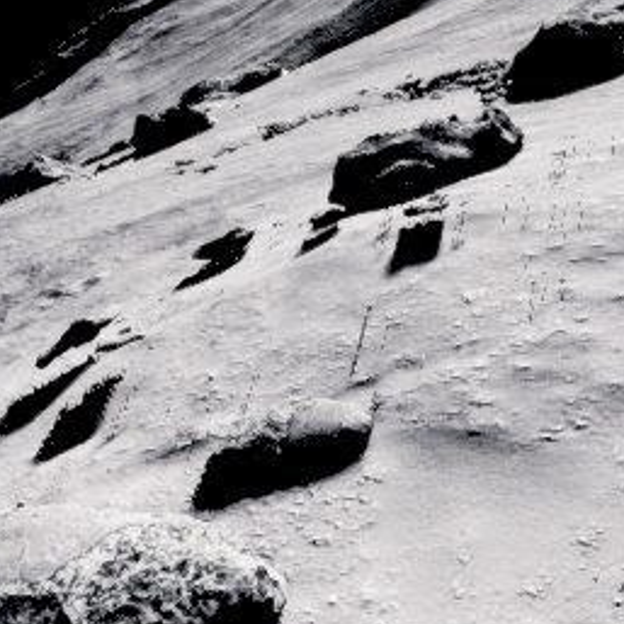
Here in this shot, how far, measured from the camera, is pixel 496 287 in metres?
6.76

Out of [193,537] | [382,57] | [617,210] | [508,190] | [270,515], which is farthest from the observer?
[382,57]

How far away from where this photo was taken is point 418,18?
62.6m

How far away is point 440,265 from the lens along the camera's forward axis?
24.8ft

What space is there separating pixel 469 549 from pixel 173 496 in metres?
2.15

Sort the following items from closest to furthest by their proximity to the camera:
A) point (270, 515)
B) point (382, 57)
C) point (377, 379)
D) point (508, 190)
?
1. point (270, 515)
2. point (377, 379)
3. point (508, 190)
4. point (382, 57)

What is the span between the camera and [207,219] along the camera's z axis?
2006cm

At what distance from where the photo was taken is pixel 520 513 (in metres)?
4.36

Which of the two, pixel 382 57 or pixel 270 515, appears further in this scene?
pixel 382 57

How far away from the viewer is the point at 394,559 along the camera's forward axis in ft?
14.4

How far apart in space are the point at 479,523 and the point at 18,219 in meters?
40.1

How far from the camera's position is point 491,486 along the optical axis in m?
4.60

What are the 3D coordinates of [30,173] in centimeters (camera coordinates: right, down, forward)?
(-2168, -1093, 5921)

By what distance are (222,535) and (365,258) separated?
4262 mm

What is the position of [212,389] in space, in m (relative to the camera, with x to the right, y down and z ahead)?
(-0.90, 0.64, 7.40)

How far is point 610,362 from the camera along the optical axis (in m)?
5.27

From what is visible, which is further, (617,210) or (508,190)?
(508,190)

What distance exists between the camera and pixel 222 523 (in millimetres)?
5121

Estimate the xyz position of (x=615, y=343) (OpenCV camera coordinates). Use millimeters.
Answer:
(2085, 174, 5452)

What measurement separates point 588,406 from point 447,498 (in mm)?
1077

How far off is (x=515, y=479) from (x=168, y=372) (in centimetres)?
445

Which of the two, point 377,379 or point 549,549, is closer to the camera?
point 549,549

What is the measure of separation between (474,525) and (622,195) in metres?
4.78
